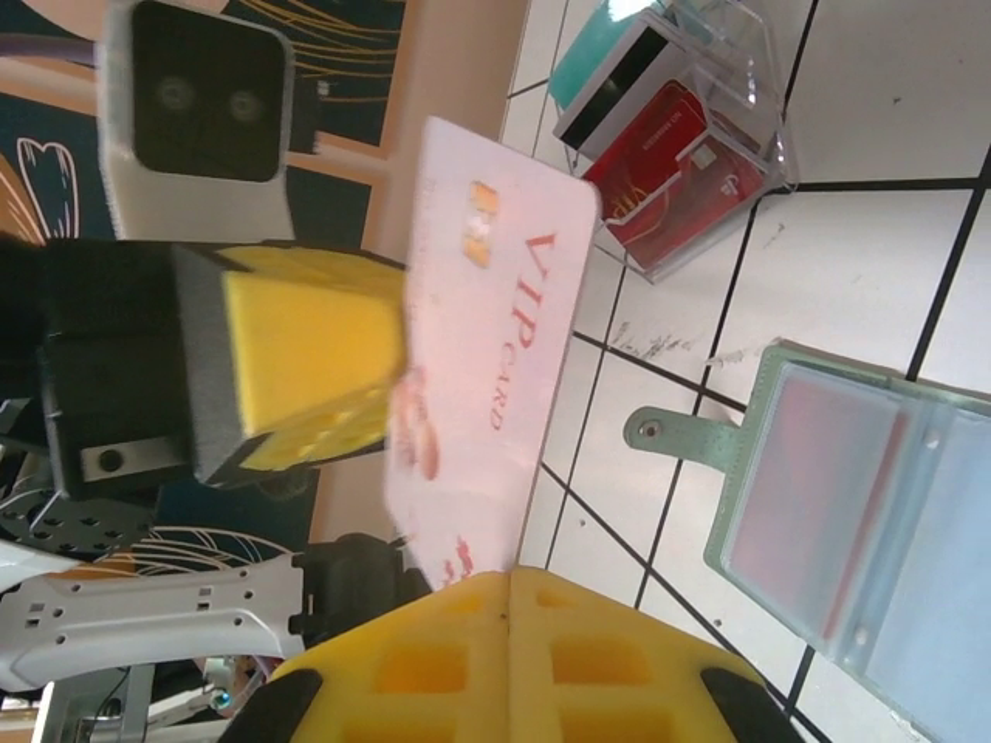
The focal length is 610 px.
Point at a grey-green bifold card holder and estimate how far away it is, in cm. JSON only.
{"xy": [852, 527], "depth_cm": 21.4}
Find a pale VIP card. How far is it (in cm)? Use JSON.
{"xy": [469, 426], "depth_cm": 10.1}
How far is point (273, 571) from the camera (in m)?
0.443
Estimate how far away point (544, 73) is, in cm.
55.2
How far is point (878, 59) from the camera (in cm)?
23.6
